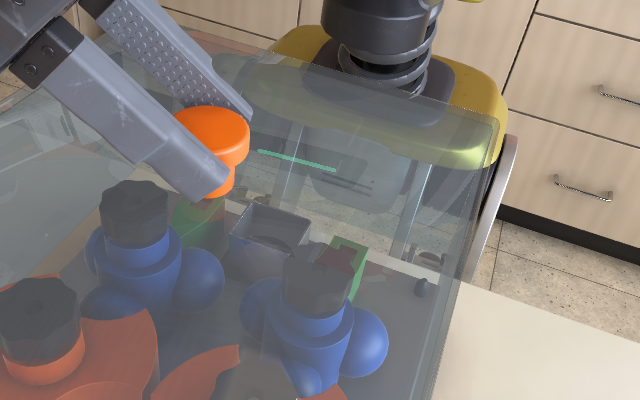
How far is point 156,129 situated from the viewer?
225mm

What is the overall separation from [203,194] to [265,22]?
4.778ft

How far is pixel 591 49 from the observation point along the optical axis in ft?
4.530

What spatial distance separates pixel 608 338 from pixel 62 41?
1.520 ft

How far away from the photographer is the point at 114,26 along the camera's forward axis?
255mm

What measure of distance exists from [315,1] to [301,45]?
0.880 metres

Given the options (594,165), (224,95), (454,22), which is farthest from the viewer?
(594,165)

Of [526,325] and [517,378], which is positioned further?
[526,325]

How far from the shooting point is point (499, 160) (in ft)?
2.227

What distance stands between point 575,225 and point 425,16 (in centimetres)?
133.9

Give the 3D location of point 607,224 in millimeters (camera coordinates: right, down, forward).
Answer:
(769, 66, 1635)

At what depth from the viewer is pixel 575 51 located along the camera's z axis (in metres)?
1.395

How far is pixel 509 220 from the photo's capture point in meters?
1.821

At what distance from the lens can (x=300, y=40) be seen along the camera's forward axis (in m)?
0.725

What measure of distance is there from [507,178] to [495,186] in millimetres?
15

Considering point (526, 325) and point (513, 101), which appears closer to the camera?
point (526, 325)

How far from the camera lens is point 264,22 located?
1.624 meters

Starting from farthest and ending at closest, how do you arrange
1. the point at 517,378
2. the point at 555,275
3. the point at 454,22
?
the point at 555,275 → the point at 454,22 → the point at 517,378

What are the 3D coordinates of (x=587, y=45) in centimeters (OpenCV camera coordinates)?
(60.3, -34.8, 137.8)

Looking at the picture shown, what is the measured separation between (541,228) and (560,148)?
331mm

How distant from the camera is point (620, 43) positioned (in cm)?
135.2

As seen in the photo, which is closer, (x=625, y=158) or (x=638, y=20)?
(x=638, y=20)

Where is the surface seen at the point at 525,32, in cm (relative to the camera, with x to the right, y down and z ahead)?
(48.0, -39.1, 142.8)
